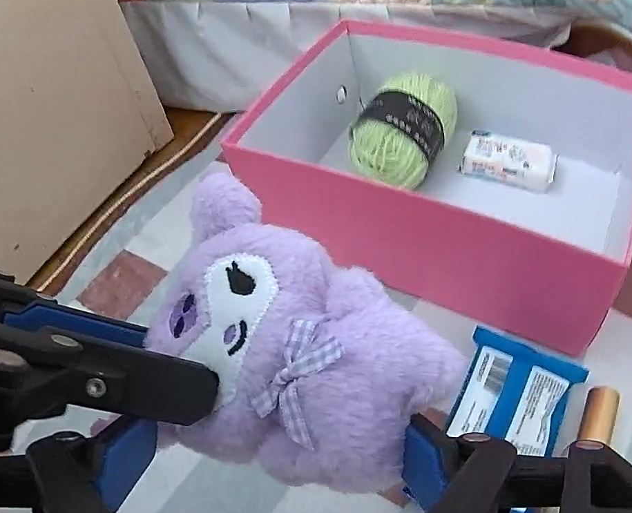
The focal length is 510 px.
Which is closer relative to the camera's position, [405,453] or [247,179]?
[405,453]

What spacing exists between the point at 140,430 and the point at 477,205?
1.167ft

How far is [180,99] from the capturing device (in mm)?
582

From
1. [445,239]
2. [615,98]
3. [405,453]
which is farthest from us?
[615,98]

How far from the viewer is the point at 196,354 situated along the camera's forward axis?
136mm

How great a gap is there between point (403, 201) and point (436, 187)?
0.147 metres

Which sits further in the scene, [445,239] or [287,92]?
[287,92]

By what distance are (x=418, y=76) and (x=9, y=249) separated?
1.317ft

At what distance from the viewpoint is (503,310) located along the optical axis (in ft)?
1.065

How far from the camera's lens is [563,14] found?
0.387 meters

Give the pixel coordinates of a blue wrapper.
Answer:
(523, 392)

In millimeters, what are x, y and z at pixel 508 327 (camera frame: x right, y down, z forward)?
(133, 47, 336)

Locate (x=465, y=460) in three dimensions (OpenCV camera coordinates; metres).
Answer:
(0.031, 0.041, 0.096)

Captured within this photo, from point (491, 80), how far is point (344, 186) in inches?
7.90

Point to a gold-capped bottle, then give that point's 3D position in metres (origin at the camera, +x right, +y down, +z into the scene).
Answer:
(595,413), at (0.175, 0.092, 0.274)

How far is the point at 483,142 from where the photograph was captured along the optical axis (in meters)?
0.430

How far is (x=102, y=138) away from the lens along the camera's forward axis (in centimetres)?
47.9

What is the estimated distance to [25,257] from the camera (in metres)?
0.440

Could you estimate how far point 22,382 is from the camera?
78 millimetres
